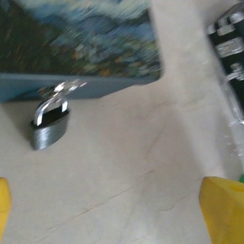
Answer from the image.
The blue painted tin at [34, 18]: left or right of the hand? left
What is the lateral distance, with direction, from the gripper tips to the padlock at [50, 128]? left 3.8 cm
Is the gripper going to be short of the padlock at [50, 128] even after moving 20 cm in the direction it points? no
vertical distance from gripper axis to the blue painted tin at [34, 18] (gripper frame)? up 5.8 cm
